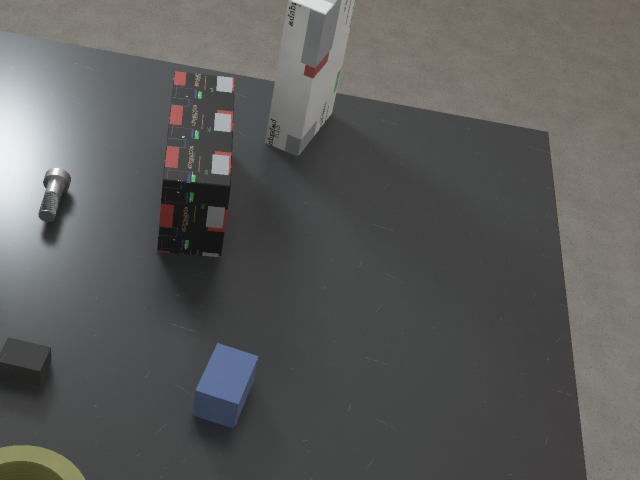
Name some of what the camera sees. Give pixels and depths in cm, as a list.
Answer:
- box [197,165]: 94.4 cm

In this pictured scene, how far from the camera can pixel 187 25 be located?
271.5 cm

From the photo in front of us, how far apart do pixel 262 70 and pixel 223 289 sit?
172.8 centimetres

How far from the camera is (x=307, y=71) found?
3.420 ft

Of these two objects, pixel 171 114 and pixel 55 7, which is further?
pixel 55 7

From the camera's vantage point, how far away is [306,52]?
102.9 cm

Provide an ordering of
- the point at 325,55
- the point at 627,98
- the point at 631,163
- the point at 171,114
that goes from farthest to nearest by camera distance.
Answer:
the point at 627,98 → the point at 631,163 → the point at 325,55 → the point at 171,114

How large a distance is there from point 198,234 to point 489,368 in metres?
0.29

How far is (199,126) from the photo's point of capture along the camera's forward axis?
982 mm

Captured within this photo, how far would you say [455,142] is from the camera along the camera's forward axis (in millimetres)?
1178

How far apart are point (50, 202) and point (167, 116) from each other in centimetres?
19.5

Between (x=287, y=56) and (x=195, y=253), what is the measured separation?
0.22 m

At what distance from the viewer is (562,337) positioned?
3.265ft

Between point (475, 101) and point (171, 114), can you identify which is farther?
point (475, 101)

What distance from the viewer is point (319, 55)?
1032mm

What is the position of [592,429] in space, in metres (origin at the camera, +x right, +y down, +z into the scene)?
(0.516, 0.359, 2.001)

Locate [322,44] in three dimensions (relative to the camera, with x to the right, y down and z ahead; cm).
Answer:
(0.2, -19.0, 102.6)

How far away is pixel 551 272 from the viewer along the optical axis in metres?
1.05
